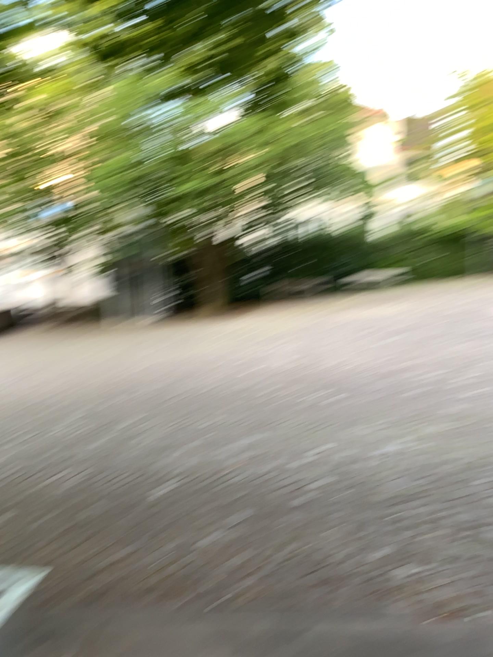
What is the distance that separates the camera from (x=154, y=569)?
3.11 metres

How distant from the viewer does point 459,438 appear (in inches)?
184

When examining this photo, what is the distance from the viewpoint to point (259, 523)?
3584 millimetres

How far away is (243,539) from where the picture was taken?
3.40 metres

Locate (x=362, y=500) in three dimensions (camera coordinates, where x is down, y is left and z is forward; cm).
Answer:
(120, -79, 377)

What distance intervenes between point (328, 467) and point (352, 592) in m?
1.70

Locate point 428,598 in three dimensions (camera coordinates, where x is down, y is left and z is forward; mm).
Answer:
(1306, -872, 2633)

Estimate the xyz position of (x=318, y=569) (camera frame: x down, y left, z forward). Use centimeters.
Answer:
(132, -38, 297)

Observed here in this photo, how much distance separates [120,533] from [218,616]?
4.18 ft

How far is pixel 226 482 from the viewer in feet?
14.2

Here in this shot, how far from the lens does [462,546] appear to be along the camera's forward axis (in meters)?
3.10

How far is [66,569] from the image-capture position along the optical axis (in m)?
3.18

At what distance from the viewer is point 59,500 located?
14.2 feet

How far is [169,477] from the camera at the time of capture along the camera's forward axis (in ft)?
15.0

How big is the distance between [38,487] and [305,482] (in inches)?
90.6
